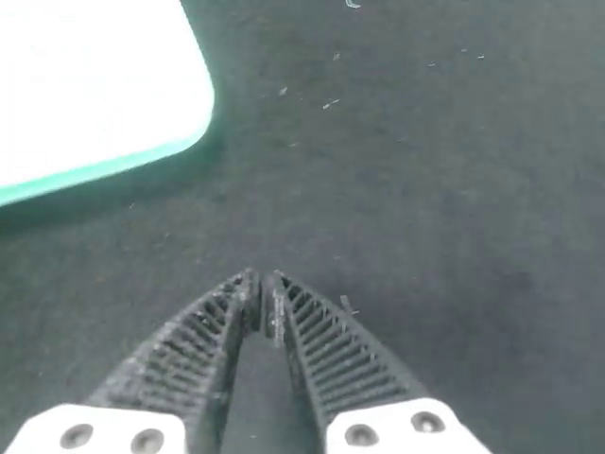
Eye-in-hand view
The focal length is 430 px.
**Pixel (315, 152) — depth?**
The camera is 0.21m from pixel (315, 152).

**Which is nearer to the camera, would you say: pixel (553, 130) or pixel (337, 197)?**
That's pixel (337, 197).

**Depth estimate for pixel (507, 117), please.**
Around 0.24m.

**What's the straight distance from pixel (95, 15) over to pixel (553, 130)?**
Looks like 0.24m.

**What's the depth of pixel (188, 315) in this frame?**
Close to 0.11m.

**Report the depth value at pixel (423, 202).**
About 0.21m from the camera.

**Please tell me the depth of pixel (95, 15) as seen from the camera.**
It's about 0.20m away.

